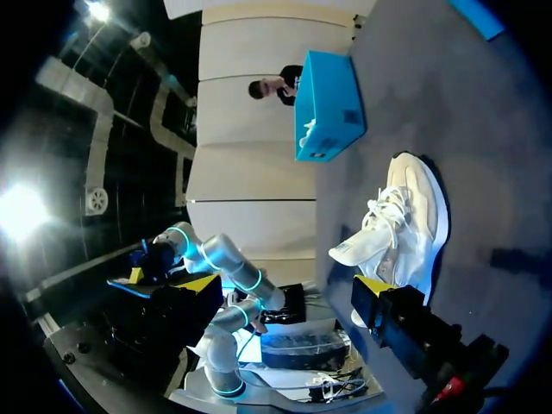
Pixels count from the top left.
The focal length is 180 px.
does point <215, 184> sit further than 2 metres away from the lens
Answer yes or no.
no
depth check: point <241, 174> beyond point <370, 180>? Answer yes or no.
yes
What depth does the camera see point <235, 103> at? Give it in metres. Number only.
1.65
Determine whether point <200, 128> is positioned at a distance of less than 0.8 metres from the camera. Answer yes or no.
no
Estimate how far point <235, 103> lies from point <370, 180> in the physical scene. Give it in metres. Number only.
1.82
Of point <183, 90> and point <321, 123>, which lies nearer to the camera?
point <321, 123>
